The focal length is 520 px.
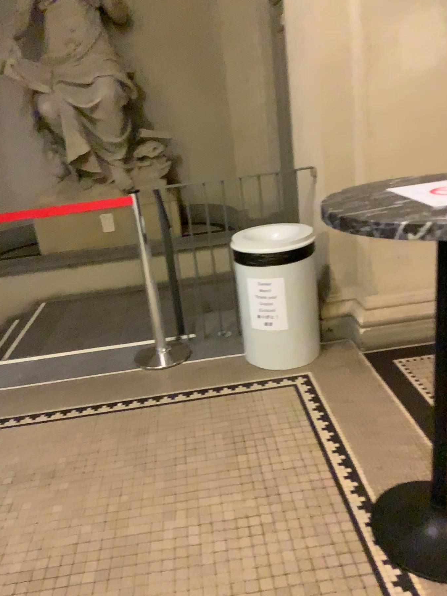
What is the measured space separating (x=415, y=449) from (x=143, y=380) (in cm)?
151

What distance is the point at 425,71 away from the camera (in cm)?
255

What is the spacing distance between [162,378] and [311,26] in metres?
2.03

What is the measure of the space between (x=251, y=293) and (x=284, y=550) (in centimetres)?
134

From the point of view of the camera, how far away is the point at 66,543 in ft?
6.12

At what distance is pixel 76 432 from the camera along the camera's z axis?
253 cm

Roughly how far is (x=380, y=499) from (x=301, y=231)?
1.38 metres

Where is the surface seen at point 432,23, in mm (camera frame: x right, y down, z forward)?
(1007, -1319, 2486)

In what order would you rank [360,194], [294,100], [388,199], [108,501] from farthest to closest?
[294,100]
[108,501]
[360,194]
[388,199]

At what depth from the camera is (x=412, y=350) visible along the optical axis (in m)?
2.89

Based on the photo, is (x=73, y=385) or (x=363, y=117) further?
(x=73, y=385)

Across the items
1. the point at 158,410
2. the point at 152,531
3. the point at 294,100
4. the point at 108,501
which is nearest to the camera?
the point at 152,531

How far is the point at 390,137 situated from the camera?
8.77 feet

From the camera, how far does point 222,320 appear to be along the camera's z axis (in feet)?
11.6

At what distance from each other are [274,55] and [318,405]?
137 inches

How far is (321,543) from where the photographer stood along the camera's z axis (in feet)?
5.71

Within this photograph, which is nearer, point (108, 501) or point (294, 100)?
point (108, 501)

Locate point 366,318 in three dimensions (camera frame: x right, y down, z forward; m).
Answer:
(0.81, 0.12, 2.96)

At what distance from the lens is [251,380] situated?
2807mm

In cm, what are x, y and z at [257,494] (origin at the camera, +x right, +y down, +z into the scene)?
(13, 74, 199)

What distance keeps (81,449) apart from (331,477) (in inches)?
44.4

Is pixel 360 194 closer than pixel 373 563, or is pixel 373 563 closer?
pixel 360 194

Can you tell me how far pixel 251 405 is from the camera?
2.59m
